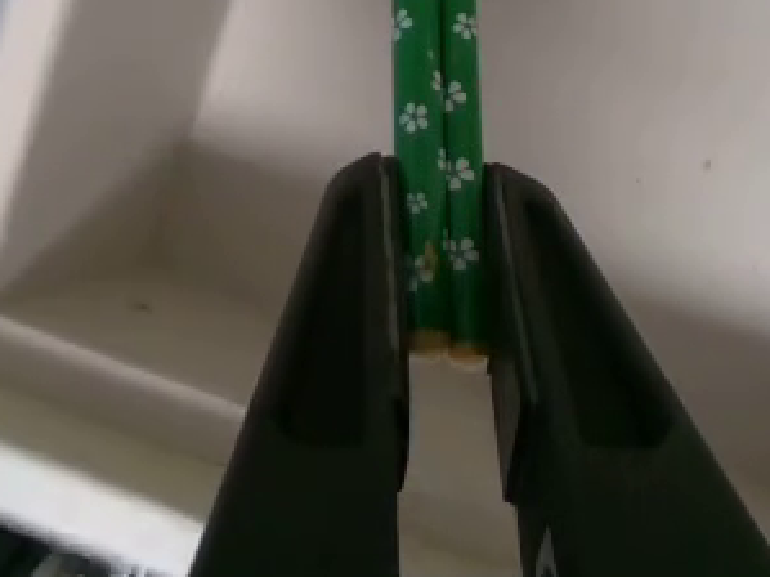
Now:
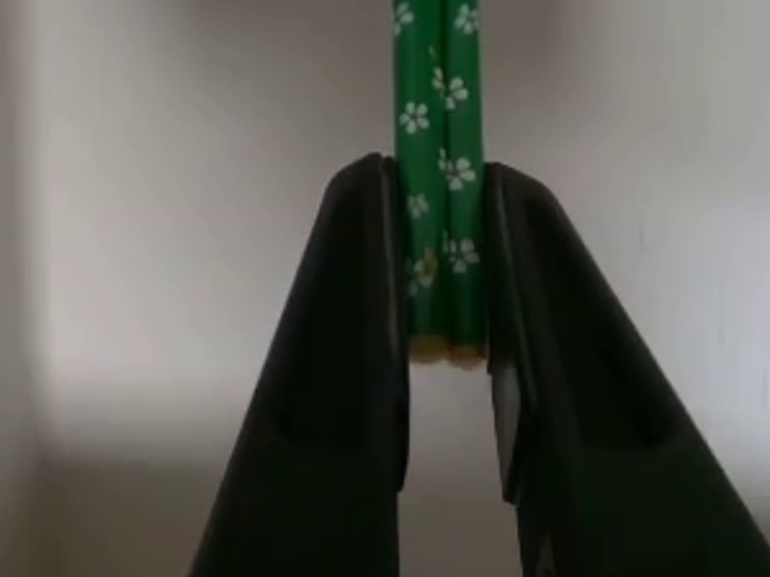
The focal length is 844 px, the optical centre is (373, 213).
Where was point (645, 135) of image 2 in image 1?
[591, 51]
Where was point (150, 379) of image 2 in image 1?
[259, 121]
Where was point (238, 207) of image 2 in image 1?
[346, 31]
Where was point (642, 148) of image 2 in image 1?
[587, 57]
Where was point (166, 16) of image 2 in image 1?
out of view
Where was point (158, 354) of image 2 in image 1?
[269, 106]
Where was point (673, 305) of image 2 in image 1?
[582, 153]
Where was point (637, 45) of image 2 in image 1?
out of view
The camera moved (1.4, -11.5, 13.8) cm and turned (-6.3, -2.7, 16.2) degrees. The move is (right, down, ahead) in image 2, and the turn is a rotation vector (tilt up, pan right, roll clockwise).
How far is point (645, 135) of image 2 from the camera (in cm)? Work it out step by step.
Same point in image 1: (591, 51)
Lens distortion: small
With the camera's turn undone = (591, 51) rotated by (6.3, 2.7, -16.2) degrees = (571, -113)
Disparity in y = -113 - 135 = -248 px
Pixels from centre = -113 - 213 = -326 px
Depth = (focal length * move down - pixels from centre * move ahead) / disparity = (844 * (-11.5) - (-326) * 13.8) / (-248) = (-9706 - (-4498.8)) / (-248) = -5207.2 / (-248) = 21.0 cm
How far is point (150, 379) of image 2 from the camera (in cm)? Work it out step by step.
Same point in image 1: (259, 121)
Lens distortion: small
With the camera's turn undone = (259, 121) rotated by (6.3, 2.7, -16.2) degrees = (263, 58)
Disparity in y = 58 - 379 = -321 px
Pixels from centre = 58 - 213 = -155 px
Depth = (focal length * move down - pixels from centre * move ahead) / disparity = (844 * (-11.5) - (-155) * 13.8) / (-321) = (-9706 - (-2139)) / (-321) = -7567 / (-321) = 23.6 cm
